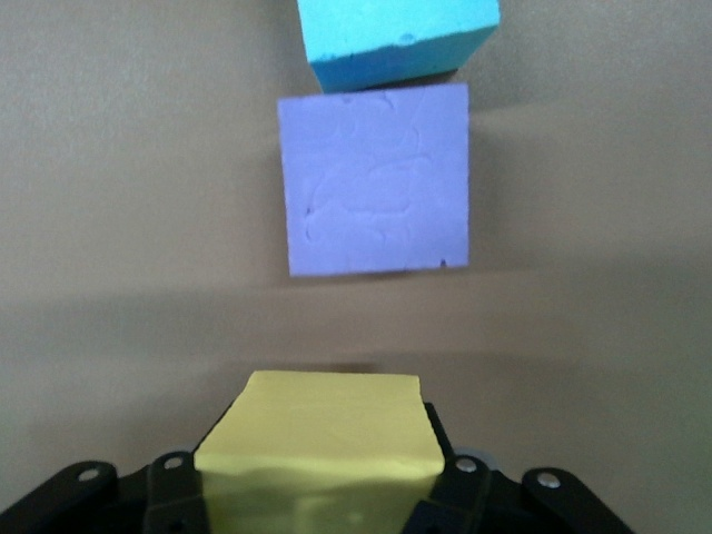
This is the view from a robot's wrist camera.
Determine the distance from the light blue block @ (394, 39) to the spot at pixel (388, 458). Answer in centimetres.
approx. 12.2 centimetres
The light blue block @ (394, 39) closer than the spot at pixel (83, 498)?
no
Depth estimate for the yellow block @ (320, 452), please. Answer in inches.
approx. 4.4 inches
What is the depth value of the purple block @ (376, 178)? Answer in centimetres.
approx. 14.0 centimetres
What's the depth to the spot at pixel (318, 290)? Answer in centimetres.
approx. 20.7 centimetres
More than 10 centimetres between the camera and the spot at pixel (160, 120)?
yes
